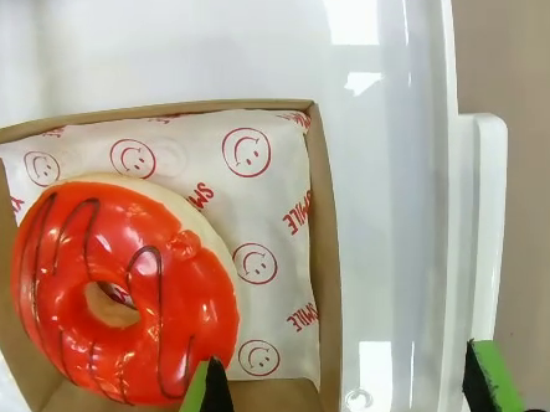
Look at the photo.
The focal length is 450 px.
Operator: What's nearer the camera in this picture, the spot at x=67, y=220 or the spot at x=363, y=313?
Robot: the spot at x=67, y=220
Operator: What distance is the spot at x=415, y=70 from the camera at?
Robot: 13.7 cm
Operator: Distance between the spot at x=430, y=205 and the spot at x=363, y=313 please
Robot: 5.1 cm
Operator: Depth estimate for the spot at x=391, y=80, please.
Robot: 14.1 cm
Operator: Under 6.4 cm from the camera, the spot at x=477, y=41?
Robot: nope
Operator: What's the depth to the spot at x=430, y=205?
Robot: 15.0 cm
